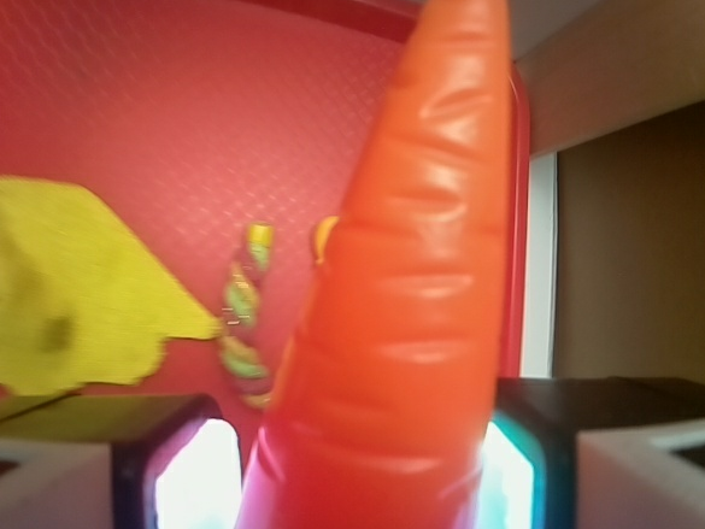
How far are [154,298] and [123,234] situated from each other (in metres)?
0.04

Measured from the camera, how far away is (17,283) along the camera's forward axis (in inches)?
6.87

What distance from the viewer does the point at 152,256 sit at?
20.0 cm

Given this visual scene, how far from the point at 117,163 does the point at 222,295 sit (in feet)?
0.29

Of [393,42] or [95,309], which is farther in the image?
[393,42]

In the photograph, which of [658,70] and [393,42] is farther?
[393,42]

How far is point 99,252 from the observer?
190 millimetres

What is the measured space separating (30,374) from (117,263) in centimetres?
6.9

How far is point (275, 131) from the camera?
0.23 meters

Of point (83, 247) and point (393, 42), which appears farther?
point (393, 42)

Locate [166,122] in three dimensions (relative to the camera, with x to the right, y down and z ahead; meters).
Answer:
(-0.099, -0.077, 0.207)

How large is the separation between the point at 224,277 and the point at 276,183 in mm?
61

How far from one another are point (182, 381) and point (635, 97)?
0.28m

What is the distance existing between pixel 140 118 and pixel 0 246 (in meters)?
0.09

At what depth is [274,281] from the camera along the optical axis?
0.728ft

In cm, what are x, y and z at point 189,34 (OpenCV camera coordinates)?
(-9.0, -12.9, 21.3)

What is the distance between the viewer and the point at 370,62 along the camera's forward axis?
251 mm

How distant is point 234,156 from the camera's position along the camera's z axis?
0.718ft

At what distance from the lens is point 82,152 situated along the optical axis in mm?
191

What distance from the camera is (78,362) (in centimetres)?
18.3

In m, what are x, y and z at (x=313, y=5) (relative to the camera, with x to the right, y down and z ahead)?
(-0.022, -0.155, 0.233)
